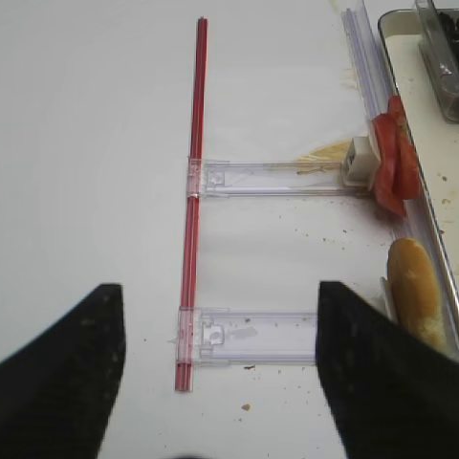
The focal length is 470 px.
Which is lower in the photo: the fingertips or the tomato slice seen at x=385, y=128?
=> the fingertips
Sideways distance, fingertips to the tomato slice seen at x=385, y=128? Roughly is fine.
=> 5 inches right
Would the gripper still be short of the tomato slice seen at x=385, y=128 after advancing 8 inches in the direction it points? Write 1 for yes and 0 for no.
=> 1
